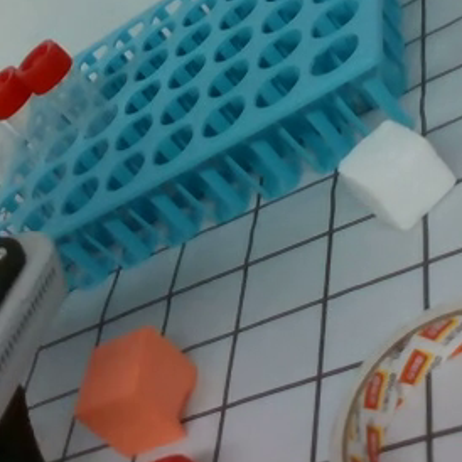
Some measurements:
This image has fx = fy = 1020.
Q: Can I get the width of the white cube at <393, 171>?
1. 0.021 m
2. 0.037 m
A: 2. 0.037 m
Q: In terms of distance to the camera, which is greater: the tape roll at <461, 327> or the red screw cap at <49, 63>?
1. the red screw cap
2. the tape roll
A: 1. the red screw cap
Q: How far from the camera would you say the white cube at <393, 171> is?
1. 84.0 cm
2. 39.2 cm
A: 2. 39.2 cm
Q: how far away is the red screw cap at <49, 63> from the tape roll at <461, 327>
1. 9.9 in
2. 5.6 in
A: 1. 9.9 in
